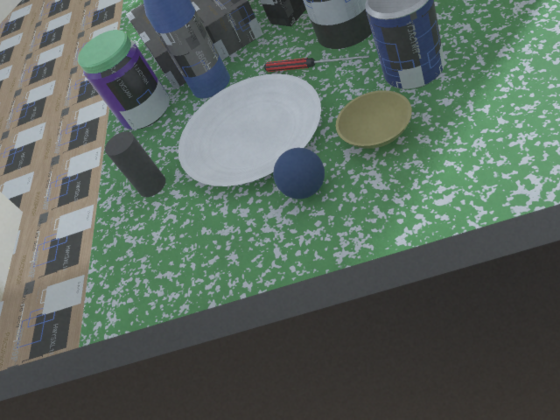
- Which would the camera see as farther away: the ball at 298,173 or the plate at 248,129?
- The plate
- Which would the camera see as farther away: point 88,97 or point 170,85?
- Point 88,97
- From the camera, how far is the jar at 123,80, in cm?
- Roughly 78.8cm
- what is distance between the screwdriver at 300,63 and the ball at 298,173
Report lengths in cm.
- Roughly 24.2cm
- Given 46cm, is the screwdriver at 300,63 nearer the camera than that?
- Nope
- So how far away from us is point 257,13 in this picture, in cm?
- Roughly 94.0cm
